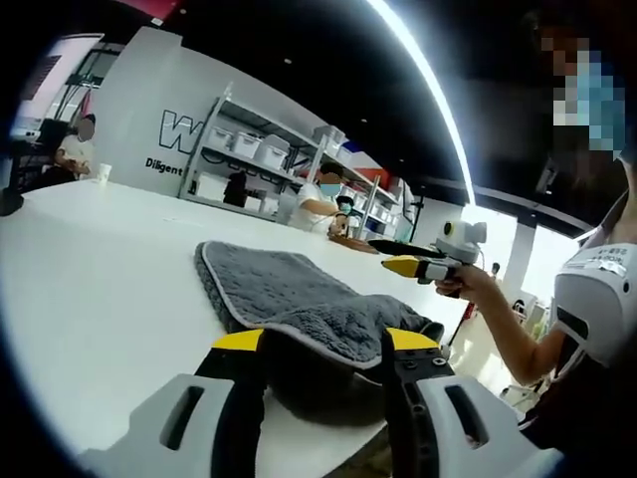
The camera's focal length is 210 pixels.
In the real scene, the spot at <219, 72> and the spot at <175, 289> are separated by 311 cm, point to point.
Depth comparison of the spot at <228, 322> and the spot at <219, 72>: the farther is the spot at <219, 72>.
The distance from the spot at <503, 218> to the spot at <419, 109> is 361 cm.
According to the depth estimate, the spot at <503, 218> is 379 cm from the camera.
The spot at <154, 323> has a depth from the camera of 13 cm.
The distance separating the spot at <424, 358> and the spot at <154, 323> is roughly 20 cm.
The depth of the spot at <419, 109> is 250 cm.
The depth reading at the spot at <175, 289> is 20 cm.
